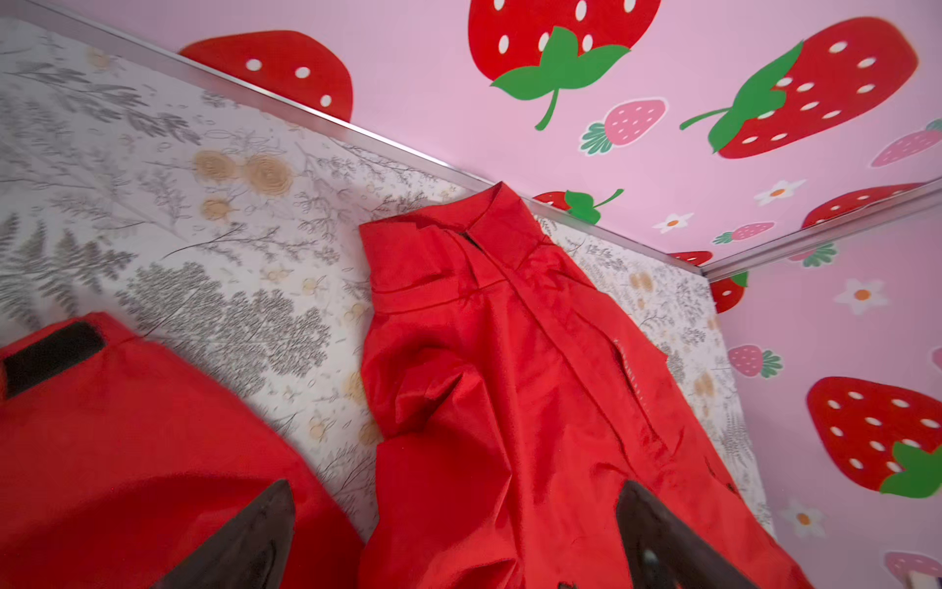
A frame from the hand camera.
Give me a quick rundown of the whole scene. A red garment with a collar lies on a pale surface printed with plants, with more red fabric at the left. Pink printed panels run along the back and right. Two dark gripper fingers show at the bottom of the frame.
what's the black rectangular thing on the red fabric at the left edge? a black strip or patch
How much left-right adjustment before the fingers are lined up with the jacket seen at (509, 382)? right: 4.2 cm
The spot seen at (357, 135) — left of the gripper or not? yes
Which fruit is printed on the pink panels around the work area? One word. Strawberry
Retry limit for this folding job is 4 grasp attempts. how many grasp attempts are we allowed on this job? 4 attempts
